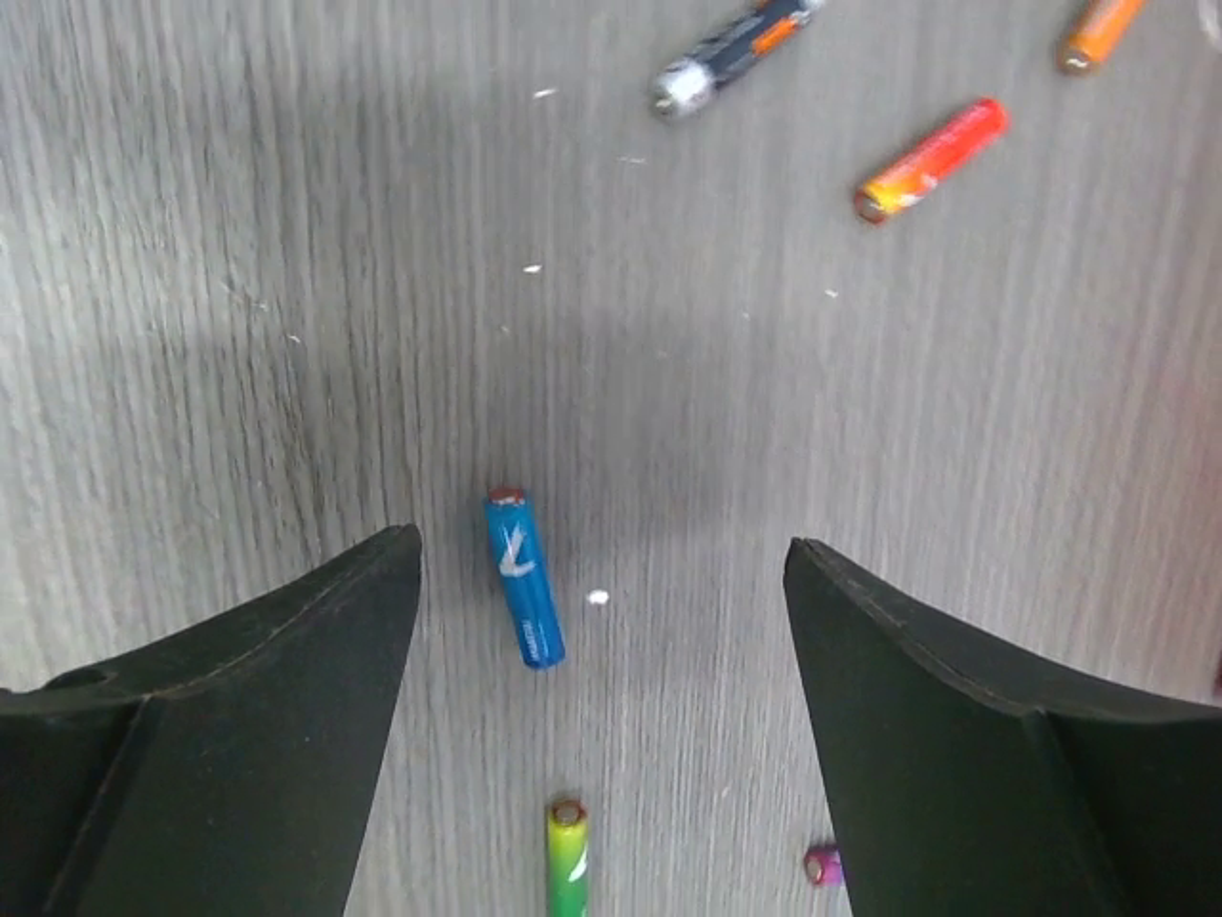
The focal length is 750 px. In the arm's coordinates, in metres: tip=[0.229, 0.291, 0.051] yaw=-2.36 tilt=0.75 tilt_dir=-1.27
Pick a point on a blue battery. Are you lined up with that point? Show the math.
Blue battery: at (516, 543)
Where the gripper would land, going straight down: (554, 510)
Gap right in the image: about -0.012 m
Gap up in the image: about -0.004 m
Image right, in the arm's axes = (cos(yaw), sin(yaw)) = (cos(-2.36), sin(-2.36)) = (-0.710, -0.704)
Image up, in the arm's axes = (-sin(yaw), cos(yaw)) = (0.704, -0.710)
Move = gap right * image right + gap up * image up = -0.012 * (-0.710, -0.704) + (-0.004) * (0.704, -0.710) = (0.006, 0.011) m
Goal = tip + move = (0.229, 0.291) + (0.006, 0.011) = (0.235, 0.302) m
Length of the move = sqrt(0.006^2 + 0.011^2) = 0.013 m
Lined up (within 0.02 m)? 0.013 < 0.02, so yes
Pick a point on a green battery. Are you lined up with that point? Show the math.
Green battery: at (566, 812)
Where the gripper would land, going straight down: (554, 510)
Gap right in the image: about 0.002 m
Gap up in the image: about -0.081 m
Image right, in the arm's axes = (cos(yaw), sin(yaw)) = (cos(-2.36), sin(-2.36)) = (-0.710, -0.704)
Image up, in the arm's axes = (-sin(yaw), cos(yaw)) = (0.704, -0.710)
Move = gap right * image right + gap up * image up = 0.002 * (-0.710, -0.704) + (-0.081) * (0.704, -0.710) = (-0.058, 0.056) m
Goal = tip + move = (0.229, 0.291) + (-0.058, 0.056) = (0.171, 0.347) m
Length of the move = sqrt((-0.058)^2 + 0.056^2) = 0.081 m
Lined up (within 0.02 m)? 0.081 >= 0.02, so no
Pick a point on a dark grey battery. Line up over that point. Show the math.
Dark grey battery: at (684, 86)
Where the gripper would land, going straight down: (554, 510)
Gap right in the image: about 0.023 m
Gap up in the image: about 0.091 m
Image right, in the arm's axes = (cos(yaw), sin(yaw)) = (cos(-2.36), sin(-2.36)) = (-0.710, -0.704)
Image up, in the arm's axes = (-sin(yaw), cos(yaw)) = (0.704, -0.710)
Move = gap right * image right + gap up * image up = 0.023 * (-0.710, -0.704) + 0.091 * (0.704, -0.710) = (0.048, -0.081) m
Goal = tip + move = (0.229, 0.291) + (0.048, -0.081) = (0.277, 0.210) m
Length of the move = sqrt(0.048^2 + (-0.081)^2) = 0.094 m
Lined up to begin with (within 0.02 m)? 0.094 >= 0.02, so no
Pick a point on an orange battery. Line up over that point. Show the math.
Orange battery: at (978, 125)
Where the gripper would land, going straight down: (554, 510)
Gap right in the image: about 0.104 m
Gap up in the image: about 0.091 m
Image right, in the arm's axes = (cos(yaw), sin(yaw)) = (cos(-2.36), sin(-2.36)) = (-0.710, -0.704)
Image up, in the arm's axes = (-sin(yaw), cos(yaw)) = (0.704, -0.710)
Move = gap right * image right + gap up * image up = 0.104 * (-0.710, -0.704) + 0.091 * (0.704, -0.710) = (-0.010, -0.138) m
Goal = tip + move = (0.229, 0.291) + (-0.010, -0.138) = (0.219, 0.153) m
Length of the move = sqrt((-0.010)^2 + (-0.138)^2) = 0.138 m
Lined up to begin with (within 0.02 m)? 0.138 >= 0.02, so no
